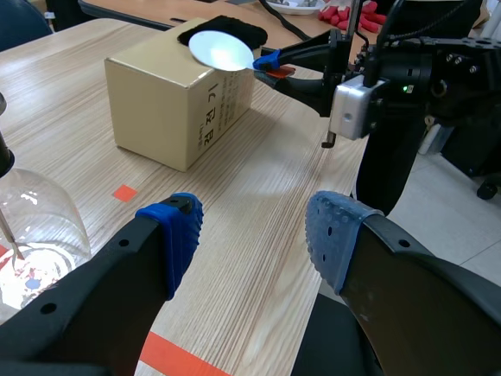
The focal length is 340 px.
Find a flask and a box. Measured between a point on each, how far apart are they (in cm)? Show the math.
Flask: pixel (12, 238), depth ≈ 18.7 cm
Box: pixel (177, 101), depth ≈ 30.8 cm
Offset in the image plane ≈ 13.1 cm
Depth offset = 30.8 - 18.7 = 12.1 cm
Straight-line distance = √(offset in the image plane² + depth offset²) = √(13.1² + 12.1²) = 17.8 cm
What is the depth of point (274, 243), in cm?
30.0
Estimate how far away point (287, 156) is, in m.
0.39
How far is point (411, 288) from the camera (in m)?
0.09
